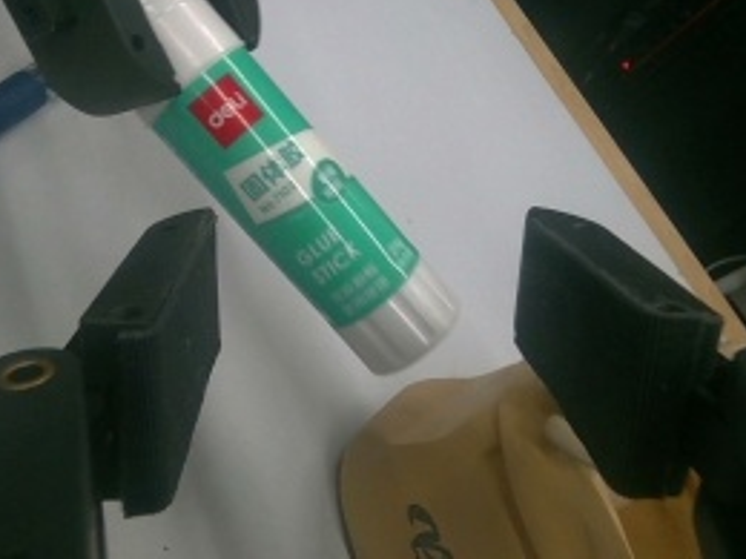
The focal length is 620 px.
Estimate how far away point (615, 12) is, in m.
1.377
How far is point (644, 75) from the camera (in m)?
1.868
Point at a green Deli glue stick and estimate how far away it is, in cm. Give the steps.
Location: (233, 127)
Opposite edges: (222, 199), (309, 124)
Size in the image = sqrt((309 - 222)**2 + (199 - 124)**2) = 115 px
Actual size ~ 2.2 cm
Depth = focal length * actual size / size in the image = 620 * 2.2 / 115 = 11.9 cm
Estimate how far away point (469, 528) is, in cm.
12.9
